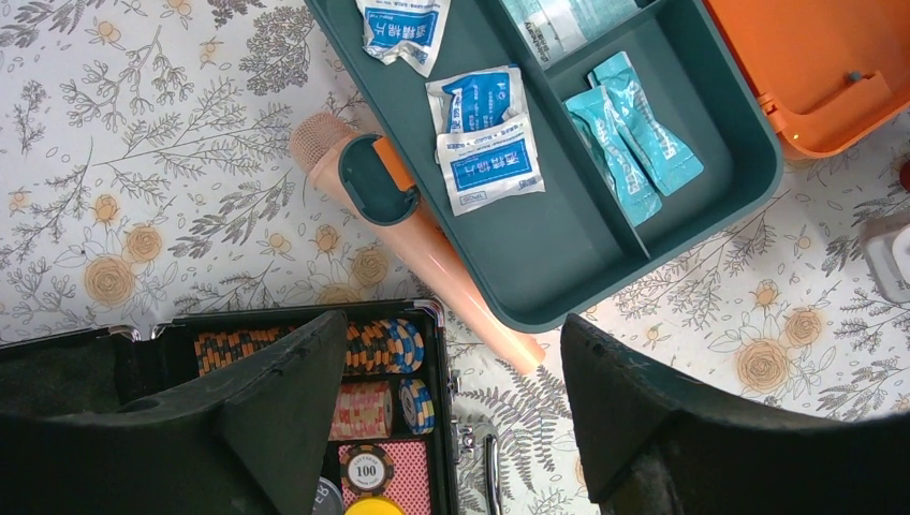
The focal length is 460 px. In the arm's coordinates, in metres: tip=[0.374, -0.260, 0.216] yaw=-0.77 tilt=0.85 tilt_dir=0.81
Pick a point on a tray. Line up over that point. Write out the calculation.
Tray: pixel (551, 247)
Where the gripper would land: (455, 283)
Error right in the picture ≈ 0.051 m
Error up in the picture ≈ 0.025 m
Picture right, in the arm's axes = (cos(yaw), sin(yaw)) = (cos(-0.77), sin(-0.77)) = (0.718, -0.696)
Picture up, in the arm's axes = (-sin(yaw), cos(yaw)) = (0.696, 0.718)
Move = error right × picture right + error up × picture up = 0.051 × (0.718, -0.696) + 0.025 × (0.696, 0.718) = (0.054, -0.018) m
Goal = tip + move = (0.374, -0.260) + (0.054, -0.018) = (0.428, -0.278) m
Length of the move = √(0.054² + (-0.018)²) = 0.057 m
Already lined up (within 0.02 m)? 0.057 ≥ 0.02, so no
